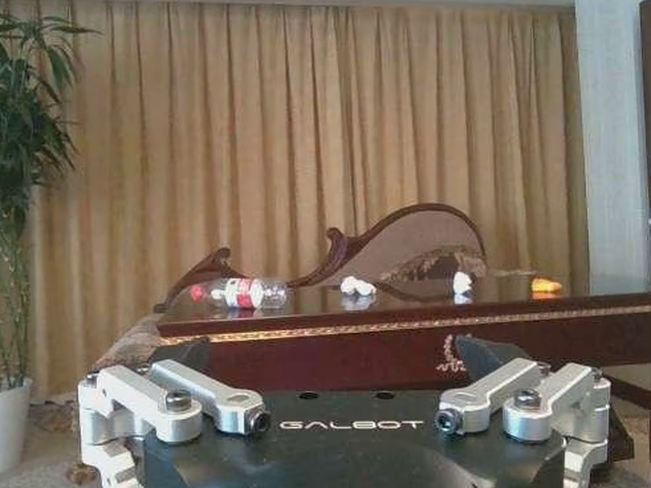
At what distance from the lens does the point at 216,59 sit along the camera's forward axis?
306.3cm

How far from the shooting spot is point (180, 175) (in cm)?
303.8

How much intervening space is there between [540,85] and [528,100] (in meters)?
0.140

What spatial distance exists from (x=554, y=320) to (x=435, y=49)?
265.7cm

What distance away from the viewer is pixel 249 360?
1005mm

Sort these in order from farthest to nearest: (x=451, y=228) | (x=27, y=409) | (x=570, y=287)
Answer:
1. (x=451, y=228)
2. (x=27, y=409)
3. (x=570, y=287)

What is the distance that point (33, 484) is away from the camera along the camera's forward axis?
81.97 inches

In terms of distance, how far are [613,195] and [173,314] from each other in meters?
2.647

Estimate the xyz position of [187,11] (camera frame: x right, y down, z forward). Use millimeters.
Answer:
(-822, -1388, 3028)

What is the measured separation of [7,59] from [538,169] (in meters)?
3.144

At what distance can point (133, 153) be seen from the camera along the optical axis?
2.984 meters

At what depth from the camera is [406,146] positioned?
10.857 ft

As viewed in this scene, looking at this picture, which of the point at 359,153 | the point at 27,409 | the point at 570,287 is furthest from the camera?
the point at 359,153

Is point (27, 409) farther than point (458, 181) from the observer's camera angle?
No

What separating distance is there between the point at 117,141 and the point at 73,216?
1.638ft

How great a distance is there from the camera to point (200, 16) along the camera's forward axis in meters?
3.042

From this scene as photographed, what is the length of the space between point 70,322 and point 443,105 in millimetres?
2615

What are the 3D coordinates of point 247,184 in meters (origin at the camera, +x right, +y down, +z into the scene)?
(-0.470, -0.355, 3.107)

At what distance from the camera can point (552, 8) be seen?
346.4cm

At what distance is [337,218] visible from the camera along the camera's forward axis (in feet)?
10.341

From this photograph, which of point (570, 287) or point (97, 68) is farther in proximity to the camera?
point (97, 68)

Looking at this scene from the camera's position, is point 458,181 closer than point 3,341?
No

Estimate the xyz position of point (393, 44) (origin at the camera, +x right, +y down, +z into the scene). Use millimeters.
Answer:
(430, -1276, 3300)
